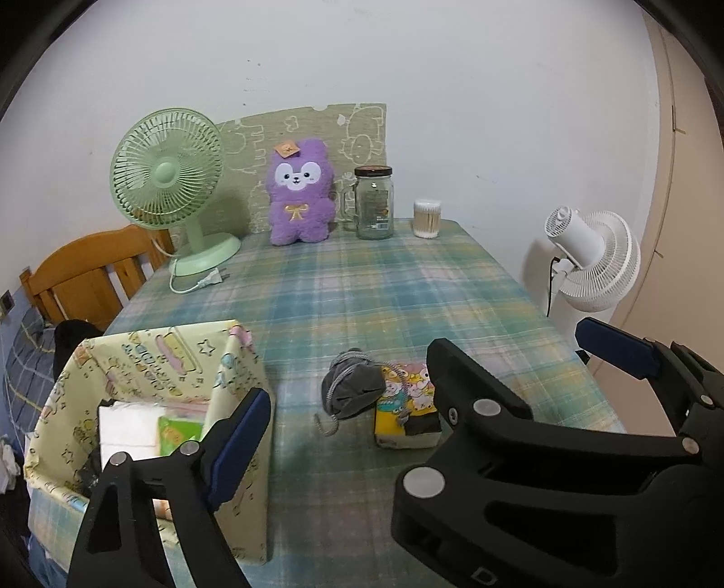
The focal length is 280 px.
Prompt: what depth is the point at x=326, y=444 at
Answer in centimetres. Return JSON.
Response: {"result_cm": 21.1}

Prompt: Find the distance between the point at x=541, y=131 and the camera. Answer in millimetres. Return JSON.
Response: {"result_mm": 500}

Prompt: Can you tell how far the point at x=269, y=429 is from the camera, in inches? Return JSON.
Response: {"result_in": 8.2}

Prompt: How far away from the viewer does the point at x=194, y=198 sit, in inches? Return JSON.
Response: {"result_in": 15.1}

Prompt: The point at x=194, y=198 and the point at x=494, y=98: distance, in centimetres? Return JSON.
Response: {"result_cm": 68.3}

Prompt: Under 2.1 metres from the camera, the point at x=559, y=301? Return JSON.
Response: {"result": true}

